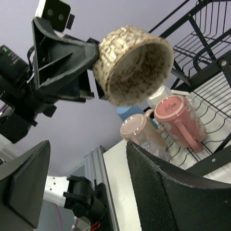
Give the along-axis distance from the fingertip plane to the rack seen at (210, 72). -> 0.167 meters
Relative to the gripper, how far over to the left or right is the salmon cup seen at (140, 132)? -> 0.133 meters right
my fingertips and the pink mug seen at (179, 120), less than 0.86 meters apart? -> yes
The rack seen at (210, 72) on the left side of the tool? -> no
